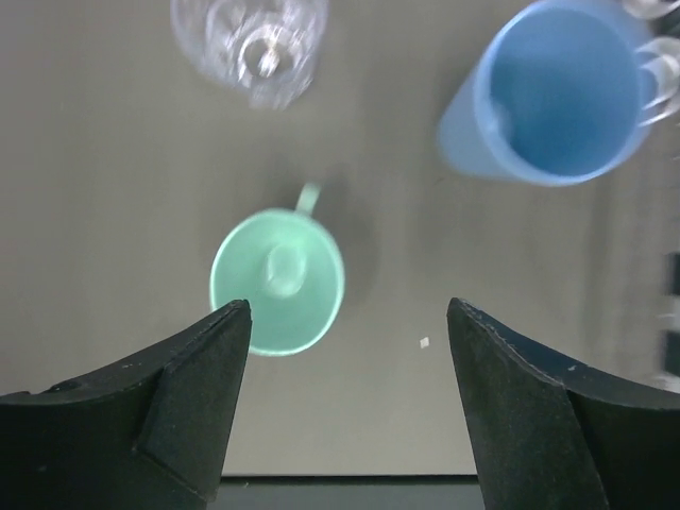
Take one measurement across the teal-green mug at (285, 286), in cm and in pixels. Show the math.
Actual size ~ 9.2 cm
Endpoints: (247, 218), (317, 341)
Apparent size = sqrt((317 - 247)**2 + (341 - 218)**2) = 142 px
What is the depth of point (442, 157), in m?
0.325
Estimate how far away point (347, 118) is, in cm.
31.8
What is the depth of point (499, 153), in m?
0.202
